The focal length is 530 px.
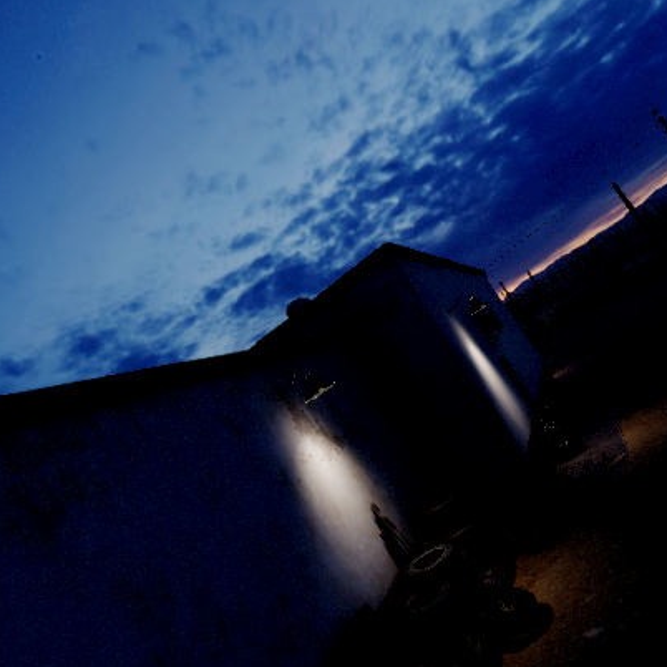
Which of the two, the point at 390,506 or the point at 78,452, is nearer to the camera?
the point at 78,452

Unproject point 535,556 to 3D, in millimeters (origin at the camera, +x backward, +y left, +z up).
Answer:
(-6959, -2665, -3018)

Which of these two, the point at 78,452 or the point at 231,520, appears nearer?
the point at 78,452

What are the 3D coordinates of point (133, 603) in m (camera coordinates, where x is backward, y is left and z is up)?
(-3.54, 1.43, -1.94)

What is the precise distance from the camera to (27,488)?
3.44m

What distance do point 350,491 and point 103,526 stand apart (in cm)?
377

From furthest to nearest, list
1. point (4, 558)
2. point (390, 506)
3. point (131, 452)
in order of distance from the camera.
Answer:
point (390, 506) → point (131, 452) → point (4, 558)

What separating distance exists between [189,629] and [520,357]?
1383cm

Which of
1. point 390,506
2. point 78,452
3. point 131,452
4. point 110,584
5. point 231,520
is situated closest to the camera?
point 110,584

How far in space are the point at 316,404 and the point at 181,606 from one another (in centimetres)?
397

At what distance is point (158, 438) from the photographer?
4.69 metres

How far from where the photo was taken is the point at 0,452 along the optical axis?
3444mm

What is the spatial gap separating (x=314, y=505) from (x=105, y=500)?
2753mm

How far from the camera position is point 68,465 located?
3.80 m

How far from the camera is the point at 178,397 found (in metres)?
5.25

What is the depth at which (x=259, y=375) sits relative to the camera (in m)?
6.76

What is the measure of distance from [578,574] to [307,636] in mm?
3160

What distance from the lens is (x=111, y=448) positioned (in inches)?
166

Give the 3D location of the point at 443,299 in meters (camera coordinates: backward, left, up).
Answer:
(-11.08, -2.22, 0.59)

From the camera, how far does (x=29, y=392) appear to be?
12.5ft

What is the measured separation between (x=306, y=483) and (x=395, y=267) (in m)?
4.50

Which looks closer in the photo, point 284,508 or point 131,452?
point 131,452

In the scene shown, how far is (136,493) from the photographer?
413 cm
